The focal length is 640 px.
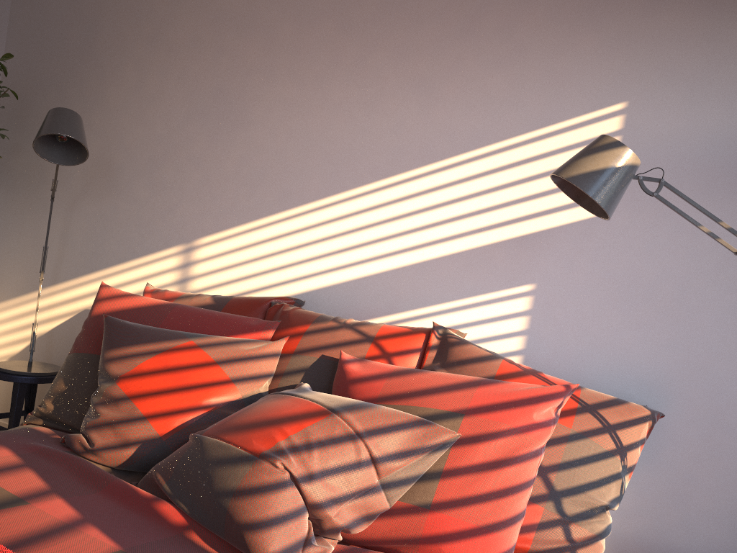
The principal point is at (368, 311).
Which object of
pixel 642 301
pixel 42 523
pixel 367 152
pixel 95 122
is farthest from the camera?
pixel 95 122

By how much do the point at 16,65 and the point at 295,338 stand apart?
2.53 metres

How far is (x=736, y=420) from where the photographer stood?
6.44 feet

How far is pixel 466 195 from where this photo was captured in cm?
235

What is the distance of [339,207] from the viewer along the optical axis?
2.59 m

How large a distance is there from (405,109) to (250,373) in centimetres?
119

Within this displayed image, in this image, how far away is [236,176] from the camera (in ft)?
9.23

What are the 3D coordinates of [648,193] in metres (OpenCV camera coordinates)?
(0.72, -0.30, 1.63)

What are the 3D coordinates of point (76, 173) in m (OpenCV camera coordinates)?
(-1.49, -0.70, 3.25)

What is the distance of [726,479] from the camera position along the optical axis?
197 cm

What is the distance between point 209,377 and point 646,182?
1.54m

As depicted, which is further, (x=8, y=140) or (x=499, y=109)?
(x=8, y=140)

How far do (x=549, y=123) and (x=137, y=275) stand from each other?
1.99 m

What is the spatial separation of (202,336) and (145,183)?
50.1 inches

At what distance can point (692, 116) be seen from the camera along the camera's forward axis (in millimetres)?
2035

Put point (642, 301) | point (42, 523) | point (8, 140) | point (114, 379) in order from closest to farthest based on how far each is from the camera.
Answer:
1. point (42, 523)
2. point (114, 379)
3. point (642, 301)
4. point (8, 140)

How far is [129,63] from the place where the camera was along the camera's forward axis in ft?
10.2

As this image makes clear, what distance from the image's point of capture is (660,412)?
2004 mm

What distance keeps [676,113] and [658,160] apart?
0.16 m

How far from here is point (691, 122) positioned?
2.04 meters

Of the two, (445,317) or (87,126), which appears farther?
(87,126)

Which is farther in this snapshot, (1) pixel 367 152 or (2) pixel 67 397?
(1) pixel 367 152

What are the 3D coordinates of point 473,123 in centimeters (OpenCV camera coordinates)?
(39, -69, 235)
